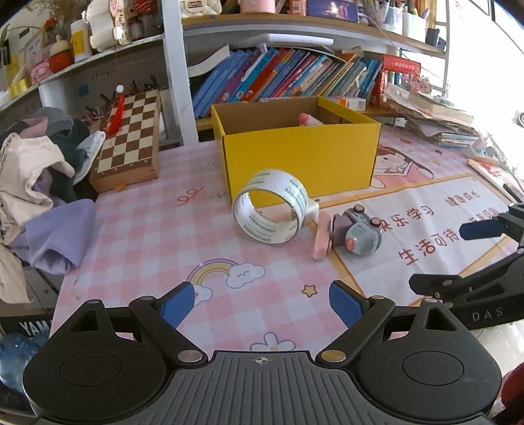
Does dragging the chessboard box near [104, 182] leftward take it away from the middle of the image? yes
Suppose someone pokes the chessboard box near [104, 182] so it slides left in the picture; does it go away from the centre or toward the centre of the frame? away from the centre
